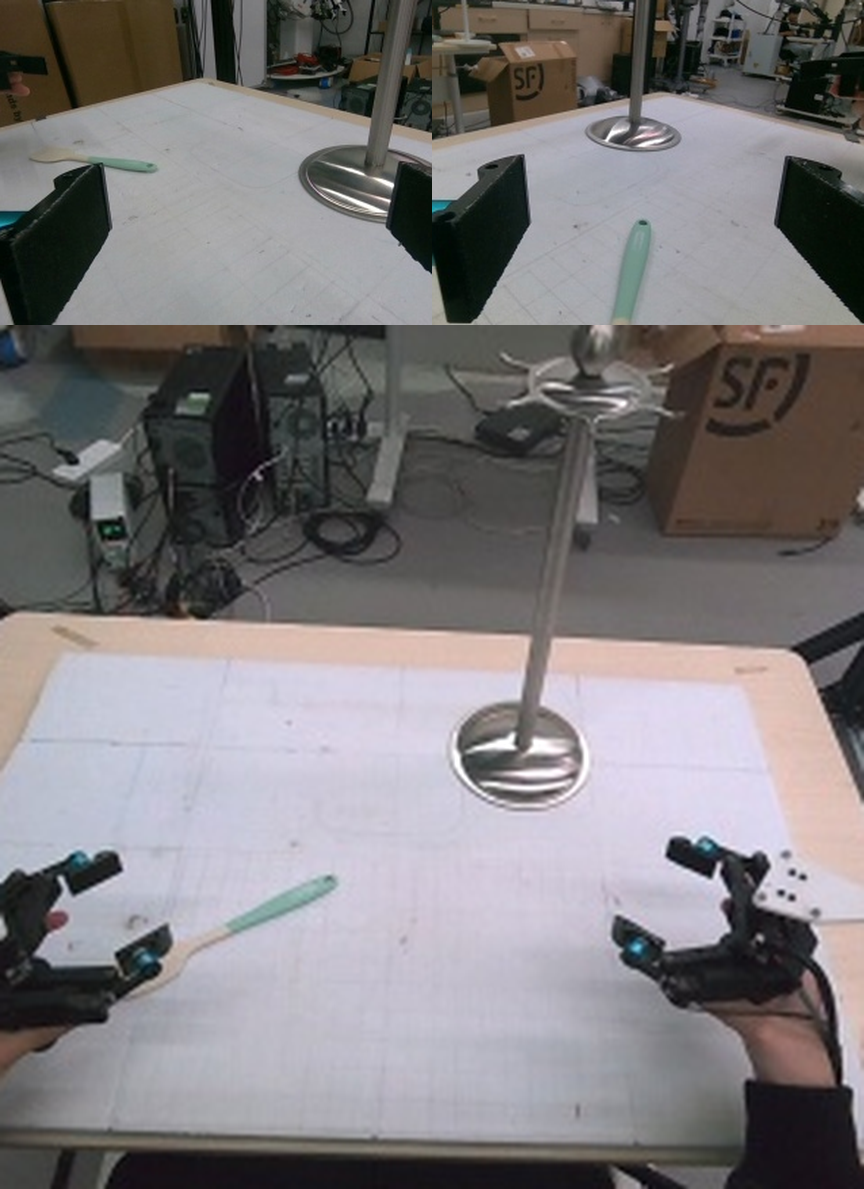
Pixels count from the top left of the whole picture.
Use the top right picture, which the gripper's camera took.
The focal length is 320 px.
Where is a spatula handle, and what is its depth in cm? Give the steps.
Pixel: (631, 268)
Opposite edges: (618, 274), (641, 279)
Apparent span = sqrt((641 - 618)**2 + (279 - 274)**2) = 24 px
Actual span ~ 1.7 cm
Distance = focal length * actual span / apparent span = 320 * 1.7 / 24 = 22.7 cm
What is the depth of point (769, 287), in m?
0.228
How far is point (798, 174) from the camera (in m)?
0.088
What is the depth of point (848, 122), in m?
2.879
